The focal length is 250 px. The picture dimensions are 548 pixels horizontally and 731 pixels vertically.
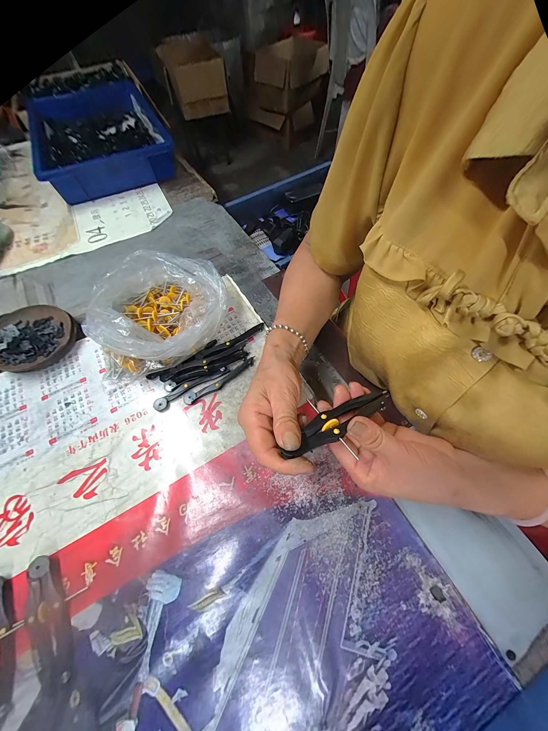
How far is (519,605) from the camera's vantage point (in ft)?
0.797

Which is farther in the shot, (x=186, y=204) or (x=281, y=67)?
(x=281, y=67)

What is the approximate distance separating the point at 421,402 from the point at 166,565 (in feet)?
1.041

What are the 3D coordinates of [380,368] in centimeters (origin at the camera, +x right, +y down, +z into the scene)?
(11.4, 0.3, 27.3)

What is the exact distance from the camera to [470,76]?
0.152m

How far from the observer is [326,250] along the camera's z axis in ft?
1.006

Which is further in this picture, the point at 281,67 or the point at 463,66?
the point at 281,67

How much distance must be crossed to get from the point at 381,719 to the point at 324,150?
2.333 metres

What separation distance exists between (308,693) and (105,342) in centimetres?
41.3

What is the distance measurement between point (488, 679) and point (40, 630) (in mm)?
414

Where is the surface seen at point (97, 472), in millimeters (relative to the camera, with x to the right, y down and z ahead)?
(-220, 133, 318)

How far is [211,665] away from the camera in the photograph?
0.777ft

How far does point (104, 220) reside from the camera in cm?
54.3

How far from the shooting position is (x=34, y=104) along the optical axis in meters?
0.695

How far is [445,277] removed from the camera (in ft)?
0.659

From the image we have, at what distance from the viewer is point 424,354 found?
0.231 m

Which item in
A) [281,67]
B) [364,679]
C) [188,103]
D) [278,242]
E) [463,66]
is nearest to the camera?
[463,66]

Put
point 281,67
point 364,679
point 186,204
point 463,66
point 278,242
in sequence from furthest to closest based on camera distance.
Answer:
point 281,67 > point 278,242 > point 186,204 > point 364,679 > point 463,66

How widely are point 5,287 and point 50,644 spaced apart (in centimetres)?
54.0

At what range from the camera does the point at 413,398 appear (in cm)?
25.9

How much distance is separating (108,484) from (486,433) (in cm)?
40.1

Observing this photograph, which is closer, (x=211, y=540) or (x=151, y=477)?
(x=211, y=540)

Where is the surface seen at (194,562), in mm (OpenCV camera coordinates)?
(-86, 212, 274)
